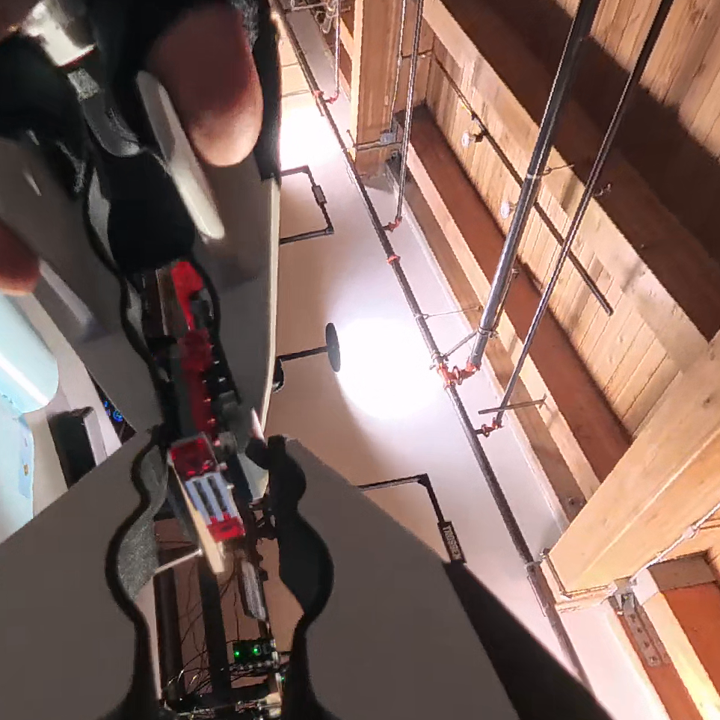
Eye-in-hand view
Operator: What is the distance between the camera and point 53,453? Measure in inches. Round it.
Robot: approximately 17 inches
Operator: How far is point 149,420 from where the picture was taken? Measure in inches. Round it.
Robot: approximately 6 inches
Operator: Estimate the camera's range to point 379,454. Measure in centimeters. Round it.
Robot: approximately 480 centimeters
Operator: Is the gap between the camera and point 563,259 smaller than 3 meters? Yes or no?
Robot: no
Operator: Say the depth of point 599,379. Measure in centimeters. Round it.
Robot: approximately 464 centimeters
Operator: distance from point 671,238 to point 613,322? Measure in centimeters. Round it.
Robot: approximately 78 centimeters
